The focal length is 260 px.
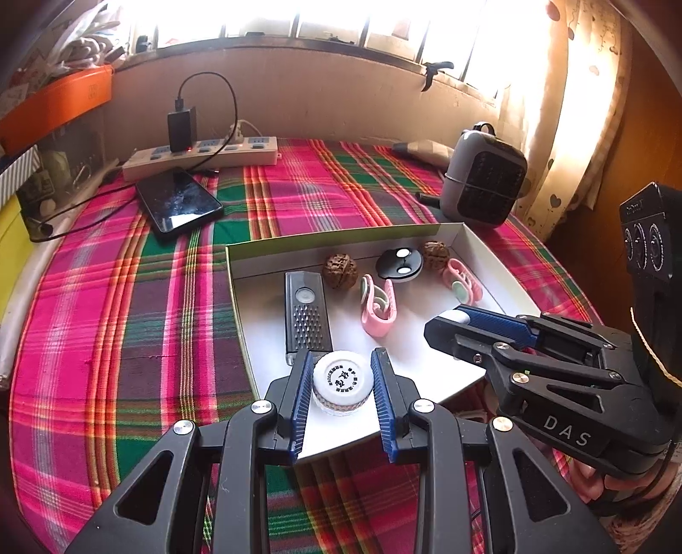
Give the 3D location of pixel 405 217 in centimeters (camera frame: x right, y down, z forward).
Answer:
(8.2, -9.2, 31.7)

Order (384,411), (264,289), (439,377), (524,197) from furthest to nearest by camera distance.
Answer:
(524,197) → (264,289) → (439,377) → (384,411)

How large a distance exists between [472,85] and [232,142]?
0.612m

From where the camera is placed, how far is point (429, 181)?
435 millimetres

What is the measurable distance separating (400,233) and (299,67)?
0.425 m

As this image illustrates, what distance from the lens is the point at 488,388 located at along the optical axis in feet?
0.570

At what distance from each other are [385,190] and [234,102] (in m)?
0.348

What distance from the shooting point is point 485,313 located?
0.146m

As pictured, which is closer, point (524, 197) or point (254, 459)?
point (254, 459)

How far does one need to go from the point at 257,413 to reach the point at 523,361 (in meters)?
0.105

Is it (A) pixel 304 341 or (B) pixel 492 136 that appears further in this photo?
(B) pixel 492 136

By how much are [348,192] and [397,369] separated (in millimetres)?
242

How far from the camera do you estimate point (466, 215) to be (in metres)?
0.321

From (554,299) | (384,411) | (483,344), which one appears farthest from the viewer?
(554,299)

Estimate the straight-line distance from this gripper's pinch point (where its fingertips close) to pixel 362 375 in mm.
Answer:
24

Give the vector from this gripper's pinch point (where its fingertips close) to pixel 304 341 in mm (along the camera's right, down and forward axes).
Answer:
(-21, -5, 20)

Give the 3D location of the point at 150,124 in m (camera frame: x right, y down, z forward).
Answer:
(-0.373, -0.324, 0.335)

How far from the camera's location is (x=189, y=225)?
0.227 m

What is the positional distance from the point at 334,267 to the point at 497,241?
0.280 m

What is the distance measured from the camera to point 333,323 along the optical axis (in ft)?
0.621

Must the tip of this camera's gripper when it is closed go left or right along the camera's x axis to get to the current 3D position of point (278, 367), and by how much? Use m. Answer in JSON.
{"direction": "left", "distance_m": 0.039}

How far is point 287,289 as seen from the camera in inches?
6.88

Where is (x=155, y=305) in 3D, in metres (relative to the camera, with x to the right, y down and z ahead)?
(-0.145, 0.012, 0.169)

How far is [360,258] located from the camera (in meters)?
0.236

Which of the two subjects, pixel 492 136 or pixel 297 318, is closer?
pixel 297 318

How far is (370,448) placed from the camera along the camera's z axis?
5.35 inches

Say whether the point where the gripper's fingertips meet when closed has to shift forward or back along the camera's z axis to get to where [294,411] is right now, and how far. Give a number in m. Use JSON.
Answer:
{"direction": "back", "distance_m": 0.052}
